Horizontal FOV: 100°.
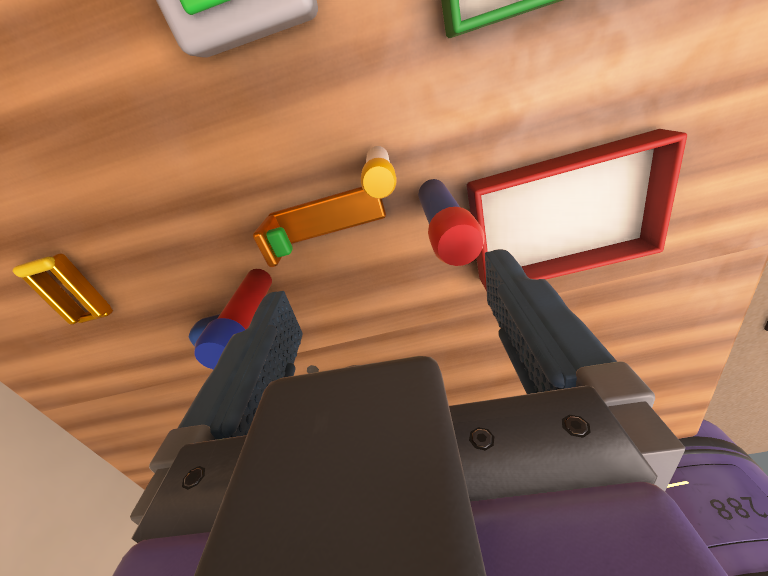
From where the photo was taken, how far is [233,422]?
0.095 m

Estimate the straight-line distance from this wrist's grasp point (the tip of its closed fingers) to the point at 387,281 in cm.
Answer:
13.6

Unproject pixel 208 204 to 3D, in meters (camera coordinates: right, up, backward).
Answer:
(-0.137, 0.065, -0.253)

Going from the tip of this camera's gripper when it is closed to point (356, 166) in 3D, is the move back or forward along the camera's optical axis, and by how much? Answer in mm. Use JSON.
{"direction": "forward", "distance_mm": 82}

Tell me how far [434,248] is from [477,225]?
0.082 feet

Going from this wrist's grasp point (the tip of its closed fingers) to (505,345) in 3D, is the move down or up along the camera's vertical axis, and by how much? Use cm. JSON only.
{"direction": "down", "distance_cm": 1.9}

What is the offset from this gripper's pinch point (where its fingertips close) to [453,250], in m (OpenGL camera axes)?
(0.035, 0.024, -0.013)

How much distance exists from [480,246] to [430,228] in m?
0.030

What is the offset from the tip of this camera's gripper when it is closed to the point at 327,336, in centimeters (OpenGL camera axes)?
(-5.9, -4.5, -16.9)

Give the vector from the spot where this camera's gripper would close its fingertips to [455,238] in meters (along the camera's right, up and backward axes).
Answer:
(0.036, 0.029, -0.010)

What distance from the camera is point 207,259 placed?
27.8 cm

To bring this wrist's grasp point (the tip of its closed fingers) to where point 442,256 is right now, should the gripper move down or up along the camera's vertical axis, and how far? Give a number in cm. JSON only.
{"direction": "up", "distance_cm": 2.1}

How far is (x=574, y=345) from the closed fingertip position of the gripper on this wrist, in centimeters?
8.6

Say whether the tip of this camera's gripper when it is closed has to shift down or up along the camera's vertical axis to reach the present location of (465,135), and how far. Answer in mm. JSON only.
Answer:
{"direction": "up", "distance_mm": 113}

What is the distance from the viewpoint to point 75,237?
10.41 inches

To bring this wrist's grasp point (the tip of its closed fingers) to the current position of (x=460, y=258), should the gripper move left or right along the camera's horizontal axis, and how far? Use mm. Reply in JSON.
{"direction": "right", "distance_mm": 40}

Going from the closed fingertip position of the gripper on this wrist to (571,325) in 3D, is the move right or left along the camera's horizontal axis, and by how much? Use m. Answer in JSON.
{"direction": "right", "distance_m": 0.054}

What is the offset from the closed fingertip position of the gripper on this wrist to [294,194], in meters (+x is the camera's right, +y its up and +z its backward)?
(-0.071, 0.076, -0.092)

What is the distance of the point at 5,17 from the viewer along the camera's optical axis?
0.626ft

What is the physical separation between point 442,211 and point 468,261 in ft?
0.104
